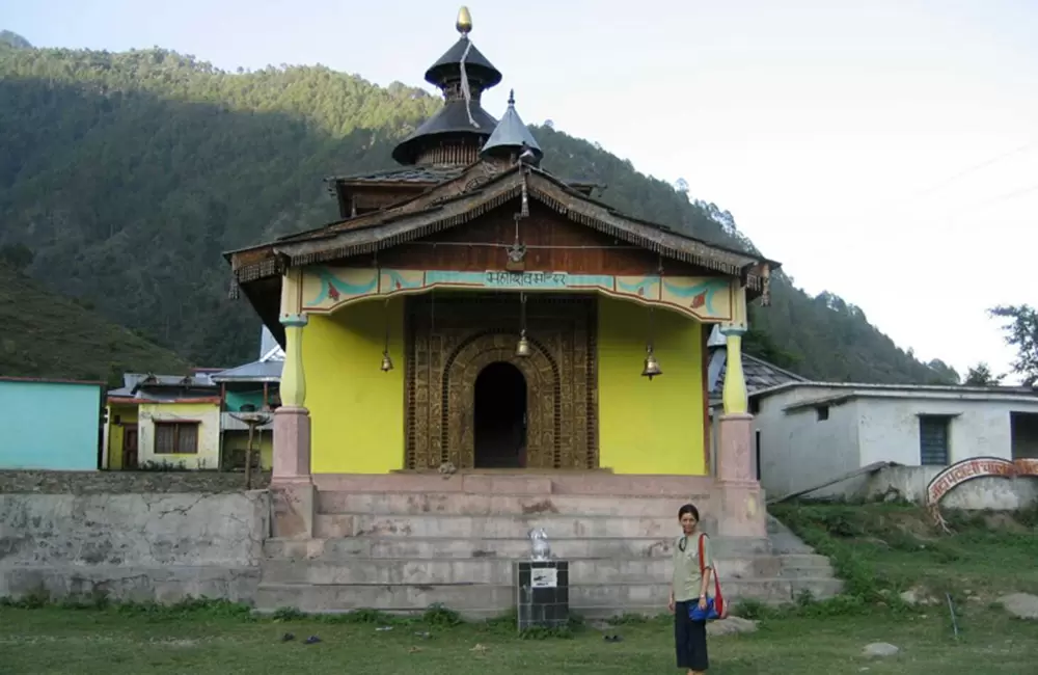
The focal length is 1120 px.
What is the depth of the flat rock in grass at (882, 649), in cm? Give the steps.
Edges: (861, 650), (899, 649)
True size ≈ 34.6 cm
Apparent size = √((899 - 861)² + (650 - 649)²) = 38 px
Distance = focal length · true size / apparent size = 1120 · 34.6 / 38 = 1019.8 cm
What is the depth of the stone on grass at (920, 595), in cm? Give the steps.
Edges: (900, 598), (935, 597)
True size ≈ 39.7 cm
Apparent size = √((935 - 900)² + (598 - 597)²) = 35 px
Distance = focal length · true size / apparent size = 1120 · 39.7 / 35 = 1270.4 cm
